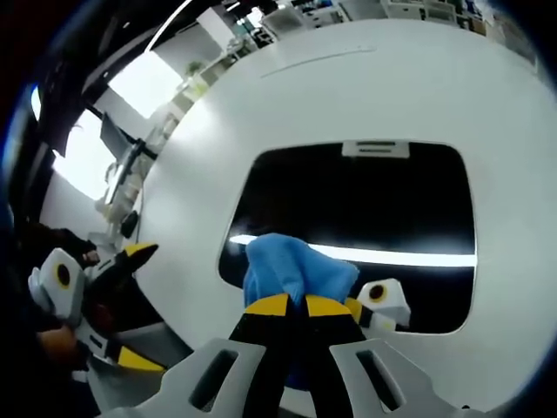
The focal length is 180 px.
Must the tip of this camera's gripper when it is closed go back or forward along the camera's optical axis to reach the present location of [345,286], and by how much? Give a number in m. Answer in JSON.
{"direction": "back", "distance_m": 0.023}

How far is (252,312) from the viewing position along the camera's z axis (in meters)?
0.083

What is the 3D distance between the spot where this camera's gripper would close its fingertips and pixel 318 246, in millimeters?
35

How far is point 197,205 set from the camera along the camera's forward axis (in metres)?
0.256

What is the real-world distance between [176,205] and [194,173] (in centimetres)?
6.8

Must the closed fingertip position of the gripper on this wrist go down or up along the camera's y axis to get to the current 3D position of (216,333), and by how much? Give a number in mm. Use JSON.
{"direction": "down", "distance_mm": 71}

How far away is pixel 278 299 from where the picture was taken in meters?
0.100

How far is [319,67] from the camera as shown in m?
0.289

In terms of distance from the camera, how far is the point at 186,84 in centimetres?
285.4

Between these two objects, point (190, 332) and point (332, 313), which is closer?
point (332, 313)

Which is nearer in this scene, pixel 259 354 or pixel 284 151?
pixel 259 354

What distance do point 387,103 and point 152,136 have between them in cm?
484.7

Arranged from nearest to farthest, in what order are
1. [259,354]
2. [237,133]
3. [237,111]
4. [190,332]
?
[259,354] → [190,332] → [237,133] → [237,111]

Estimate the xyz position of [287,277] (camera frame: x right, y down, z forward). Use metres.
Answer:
(0.000, 0.042, 0.115)

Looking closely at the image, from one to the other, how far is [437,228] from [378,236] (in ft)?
0.160

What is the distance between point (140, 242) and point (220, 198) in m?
0.300

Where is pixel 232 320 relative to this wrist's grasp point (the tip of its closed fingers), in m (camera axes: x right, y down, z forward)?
(-0.066, 0.049, 0.025)

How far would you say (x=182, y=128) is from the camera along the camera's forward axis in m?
0.546

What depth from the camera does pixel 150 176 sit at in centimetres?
49.8

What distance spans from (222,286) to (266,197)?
0.347ft

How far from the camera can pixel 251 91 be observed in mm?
371

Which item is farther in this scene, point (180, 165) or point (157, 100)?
point (157, 100)

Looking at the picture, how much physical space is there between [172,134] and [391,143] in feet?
2.514

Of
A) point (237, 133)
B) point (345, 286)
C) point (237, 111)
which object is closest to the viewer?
point (345, 286)

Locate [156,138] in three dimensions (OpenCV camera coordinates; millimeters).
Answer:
(-3172, -1788, 3300)

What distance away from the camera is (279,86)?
0.314 metres

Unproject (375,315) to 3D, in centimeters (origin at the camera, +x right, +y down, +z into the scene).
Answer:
(5.9, 7.0, 10.1)
